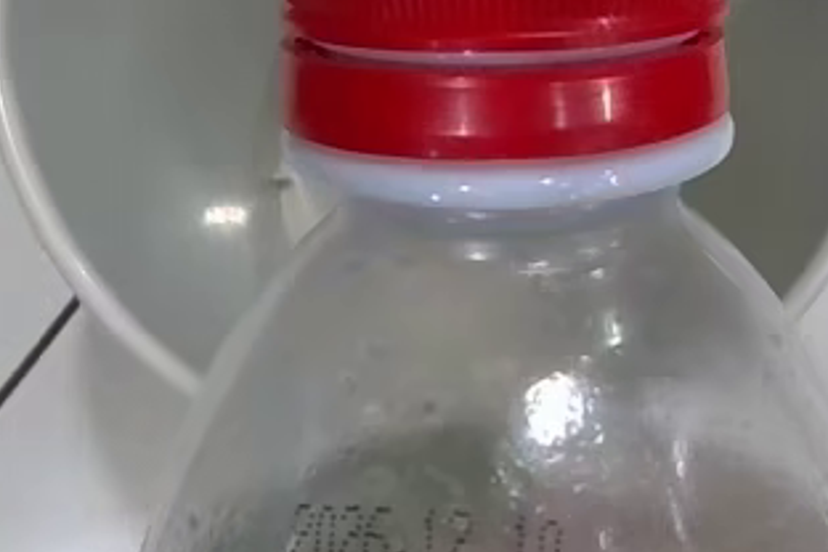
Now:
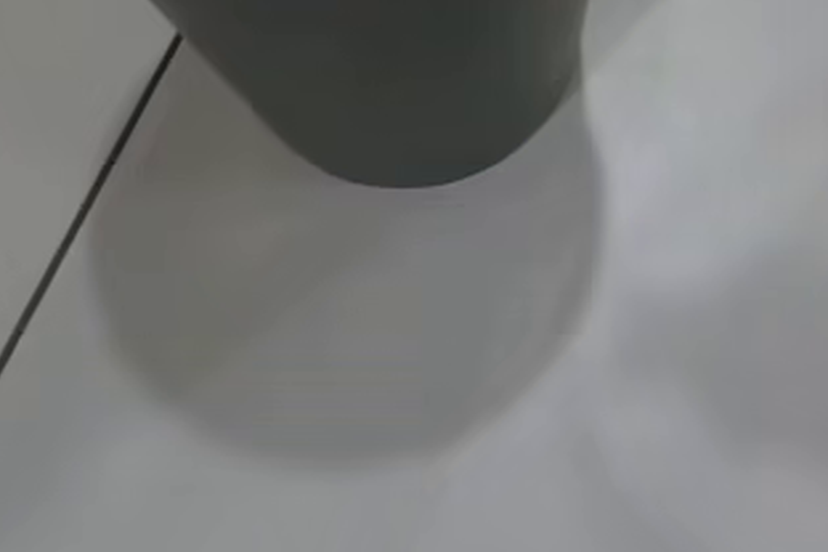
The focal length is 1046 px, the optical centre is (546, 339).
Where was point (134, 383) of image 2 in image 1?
[105, 483]
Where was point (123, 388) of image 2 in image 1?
[93, 486]
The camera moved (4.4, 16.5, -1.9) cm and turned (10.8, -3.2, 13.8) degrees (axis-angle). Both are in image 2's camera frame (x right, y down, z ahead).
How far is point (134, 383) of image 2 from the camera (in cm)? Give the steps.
Match in image 1: (105, 483)
Lens distortion: small
Without the rotation = (105, 483) rotated by (-10.8, 3.2, -13.8) degrees = (222, 784)
Shift in y = 784 - 383 = 401 px
Pixels from centre = 784 - 339 = 445 px
Depth = (focal length * move down - pixels from centre * move ahead) / shift = (1046 * 16.5 - 445 * (-1.9)) / 401 = (17259 - (-845.5)) / 401 = 18104.5 / 401 = 45.1 cm
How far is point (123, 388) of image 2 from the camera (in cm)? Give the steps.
Match in image 1: (93, 486)
Lens distortion: small
Without the rotation = (93, 486) rotated by (-10.8, 3.2, -13.8) degrees = (211, 790)
Shift in y = 790 - 388 = 402 px
Pixels from centre = 790 - 339 = 451 px
Depth = (focal length * move down - pixels from centre * move ahead) / shift = (1046 * 16.5 - 451 * (-1.9)) / 402 = (17259 - (-856.9)) / 402 = 18115.9 / 402 = 45.1 cm
